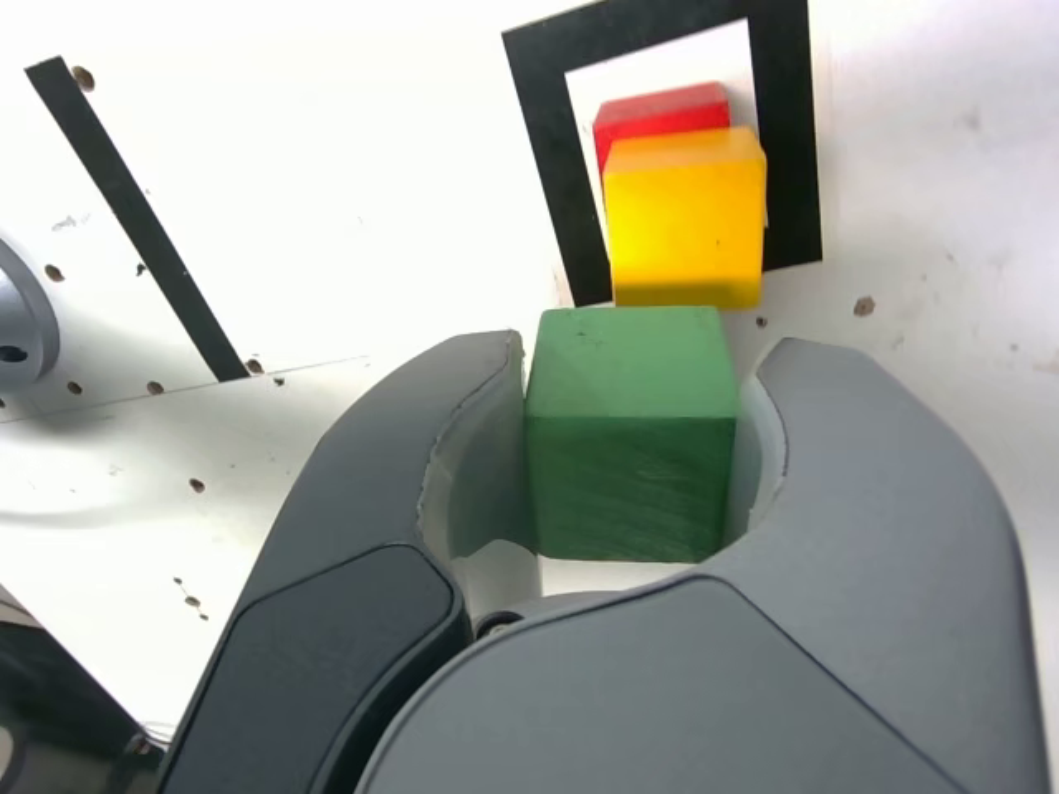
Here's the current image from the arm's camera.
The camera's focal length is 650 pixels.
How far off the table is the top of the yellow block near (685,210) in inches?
3.3 in

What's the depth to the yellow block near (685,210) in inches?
6.4 in

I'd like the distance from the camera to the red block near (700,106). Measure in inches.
7.4 in

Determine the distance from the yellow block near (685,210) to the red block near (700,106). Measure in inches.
1.8 in

